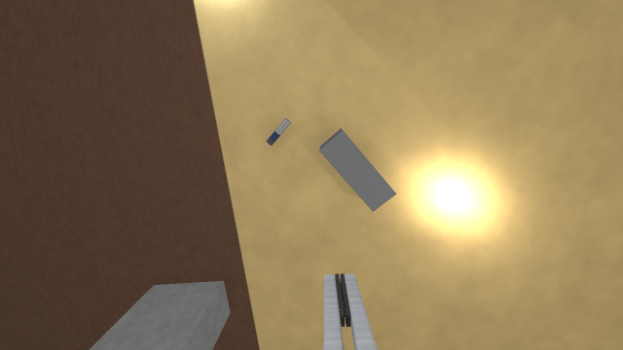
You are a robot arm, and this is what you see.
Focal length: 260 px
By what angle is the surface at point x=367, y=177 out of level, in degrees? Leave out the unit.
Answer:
0
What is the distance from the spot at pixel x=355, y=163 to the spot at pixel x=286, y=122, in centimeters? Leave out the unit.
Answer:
11
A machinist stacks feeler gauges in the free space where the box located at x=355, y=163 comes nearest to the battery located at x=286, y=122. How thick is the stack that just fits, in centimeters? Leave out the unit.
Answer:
5
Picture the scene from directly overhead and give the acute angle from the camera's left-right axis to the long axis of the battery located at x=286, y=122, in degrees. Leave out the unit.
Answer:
49
